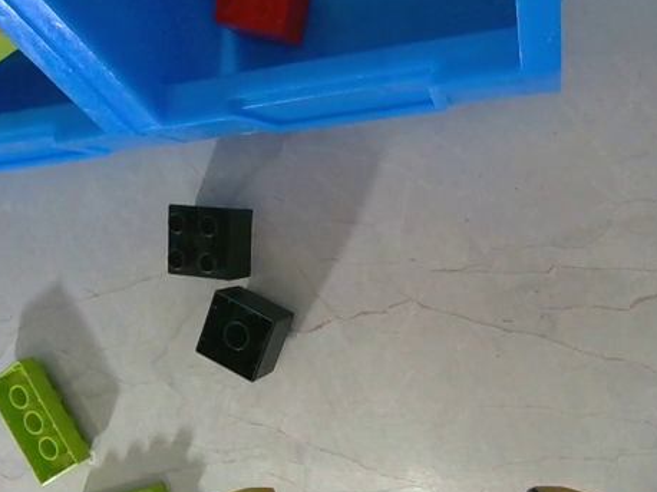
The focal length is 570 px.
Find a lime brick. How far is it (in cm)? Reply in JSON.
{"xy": [45, 432], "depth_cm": 30.3}
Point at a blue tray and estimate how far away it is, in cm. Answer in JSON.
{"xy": [373, 27], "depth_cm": 23.2}
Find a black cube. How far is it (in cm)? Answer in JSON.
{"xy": [246, 329], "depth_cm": 24.7}
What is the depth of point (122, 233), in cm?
28.4
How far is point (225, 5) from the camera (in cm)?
22.7
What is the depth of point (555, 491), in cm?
8.6
